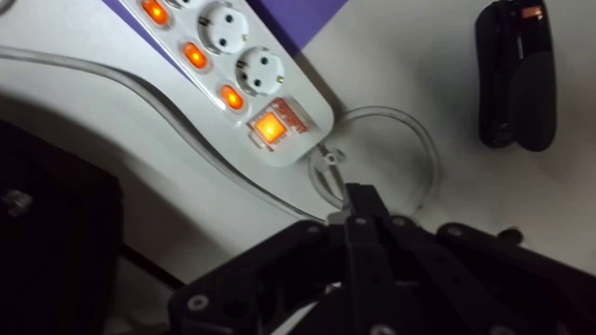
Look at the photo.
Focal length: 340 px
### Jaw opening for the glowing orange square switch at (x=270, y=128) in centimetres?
2.3 cm wide.

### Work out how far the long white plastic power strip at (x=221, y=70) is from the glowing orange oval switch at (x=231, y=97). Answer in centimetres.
Approximately 2.3 cm.

